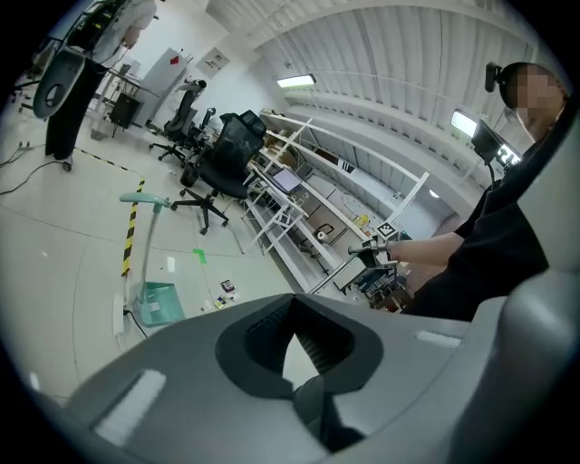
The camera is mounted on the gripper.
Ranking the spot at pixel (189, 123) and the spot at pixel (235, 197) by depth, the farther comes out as the spot at pixel (189, 123).
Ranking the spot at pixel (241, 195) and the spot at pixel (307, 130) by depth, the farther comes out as the spot at pixel (307, 130).
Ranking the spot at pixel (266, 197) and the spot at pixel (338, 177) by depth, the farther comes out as the spot at pixel (266, 197).
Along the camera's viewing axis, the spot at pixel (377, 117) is 1.88 m out.
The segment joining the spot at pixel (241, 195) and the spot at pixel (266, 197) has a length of 1.71 m.
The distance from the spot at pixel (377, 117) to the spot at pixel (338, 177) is 1.62 m.
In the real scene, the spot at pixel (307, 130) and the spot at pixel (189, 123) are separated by 2.06 m, point to point.
